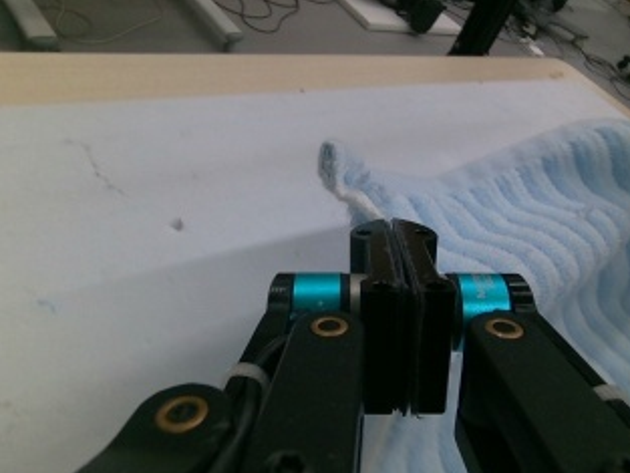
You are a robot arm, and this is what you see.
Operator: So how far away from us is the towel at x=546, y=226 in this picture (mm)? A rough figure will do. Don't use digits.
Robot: two hundred eight millimetres
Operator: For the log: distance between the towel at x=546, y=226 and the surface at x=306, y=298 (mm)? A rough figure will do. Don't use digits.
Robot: one hundred seventy-one millimetres
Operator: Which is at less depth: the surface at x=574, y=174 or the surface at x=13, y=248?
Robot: the surface at x=13, y=248
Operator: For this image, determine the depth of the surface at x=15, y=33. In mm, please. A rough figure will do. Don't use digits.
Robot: one thousand two hundred sixty-six millimetres
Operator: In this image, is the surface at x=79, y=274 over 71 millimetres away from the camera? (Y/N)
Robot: Y
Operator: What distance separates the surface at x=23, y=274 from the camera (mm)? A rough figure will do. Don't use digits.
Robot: one hundred sixty-six millimetres
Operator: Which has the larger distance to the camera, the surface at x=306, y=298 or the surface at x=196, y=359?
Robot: the surface at x=196, y=359
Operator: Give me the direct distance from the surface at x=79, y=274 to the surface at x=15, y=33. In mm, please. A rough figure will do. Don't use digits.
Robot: one thousand four hundred forty-one millimetres
